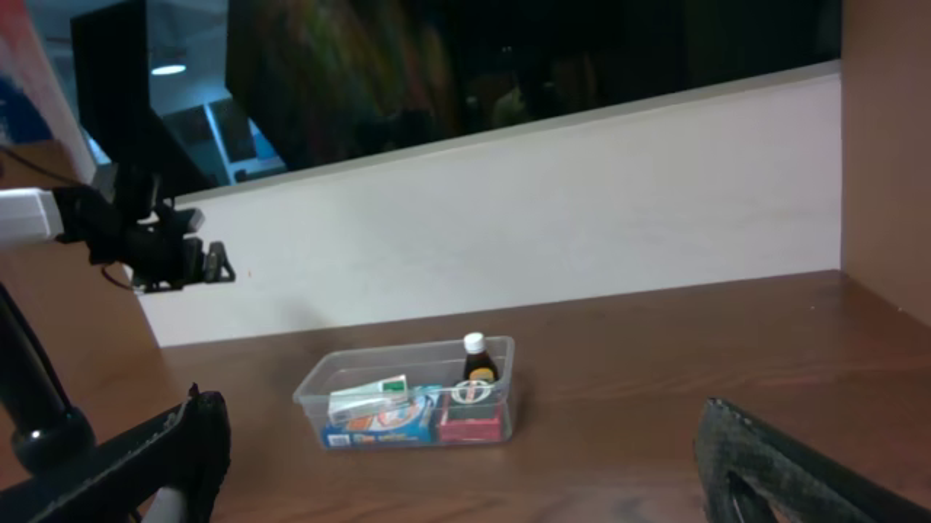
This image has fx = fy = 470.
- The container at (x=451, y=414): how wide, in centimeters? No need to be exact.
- Around 16 cm, I'd say.
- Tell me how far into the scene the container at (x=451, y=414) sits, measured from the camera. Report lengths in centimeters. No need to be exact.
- Approximately 65 cm.
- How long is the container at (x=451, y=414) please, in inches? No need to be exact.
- Maybe 12 in.
